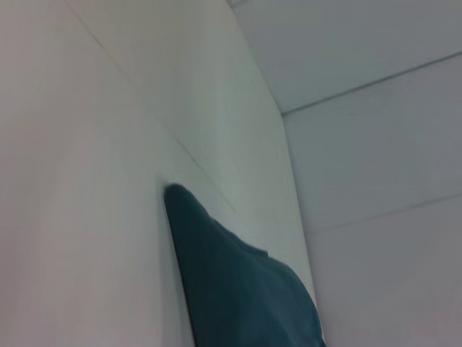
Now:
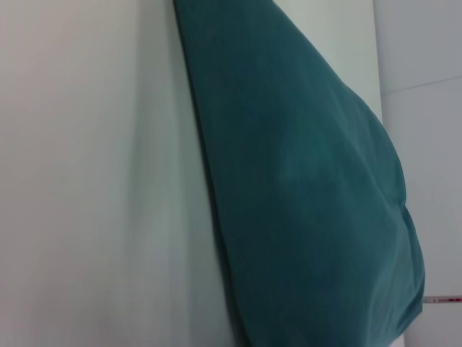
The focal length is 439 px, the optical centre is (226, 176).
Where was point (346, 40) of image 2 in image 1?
[273, 209]
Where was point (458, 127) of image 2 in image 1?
[364, 264]
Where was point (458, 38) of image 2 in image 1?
[355, 194]
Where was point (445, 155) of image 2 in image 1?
[358, 287]
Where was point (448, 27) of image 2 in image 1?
[348, 186]
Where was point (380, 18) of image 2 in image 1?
[298, 178]
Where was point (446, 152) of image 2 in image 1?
[359, 284]
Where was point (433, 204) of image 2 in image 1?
[355, 329]
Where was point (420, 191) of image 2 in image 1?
[344, 319]
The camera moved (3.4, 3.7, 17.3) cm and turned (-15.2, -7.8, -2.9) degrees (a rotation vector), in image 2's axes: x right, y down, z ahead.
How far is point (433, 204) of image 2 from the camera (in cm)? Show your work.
Same point in image 1: (355, 329)
Lens distortion: small
With the camera's turn undone = (355, 329) rotated by (15.2, 7.8, 2.9) degrees = (409, 219)
Disparity in x = 409 - 433 = -24 px
Pixels from centre = 409 - 226 = 183 px
Depth = (focal length * move right - pixels from centre * move ahead) / disparity = (439 * 3.4 - 183 * 17.3) / (-24) = (1492.6 - 3165.9) / (-24) = -1673.3 / (-24) = 69.7 cm
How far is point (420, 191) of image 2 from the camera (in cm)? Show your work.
Same point in image 1: (344, 319)
Lens distortion: small
With the camera's turn undone = (344, 319) rotated by (15.2, 7.8, 2.9) degrees = (399, 208)
Disparity in x = 399 - 420 = -21 px
Pixels from centre = 399 - 226 = 173 px
Depth = (focal length * move right - pixels from centre * move ahead) / disparity = (439 * 3.4 - 173 * 17.3) / (-21) = (1492.6 - 2992.9) / (-21) = -1500.3 / (-21) = 71.4 cm
